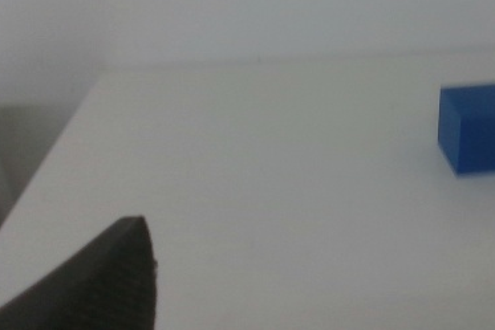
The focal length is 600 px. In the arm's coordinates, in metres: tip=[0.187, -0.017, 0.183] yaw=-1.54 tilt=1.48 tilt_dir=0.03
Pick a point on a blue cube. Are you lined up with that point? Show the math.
Blue cube: at (483, 127)
Going straight down, the gripper lands: below the picture
Gap right in the picture ≈ 0.110 m
Gap up in the picture ≈ 0.278 m
Picture right, in the arm's axes = (cos(yaw), sin(yaw)) = (cos(-1.54), sin(-1.54)) = (0.031, -1.000)
Picture up, in the arm's axes = (-sin(yaw), cos(yaw)) = (1.000, 0.031)
Move = gap right * picture right + gap up * picture up = 0.110 * (0.031, -1.000) + 0.278 * (1.000, 0.031) = (0.281, -0.101) m
New position = tip + move = (0.187, -0.017) + (0.281, -0.101) = (0.468, -0.118) m
Distance to move = sqrt(0.281^2 + (-0.101)^2) = 0.299 m
Lined up (within 0.02 m)? 0.299 >= 0.02, so no
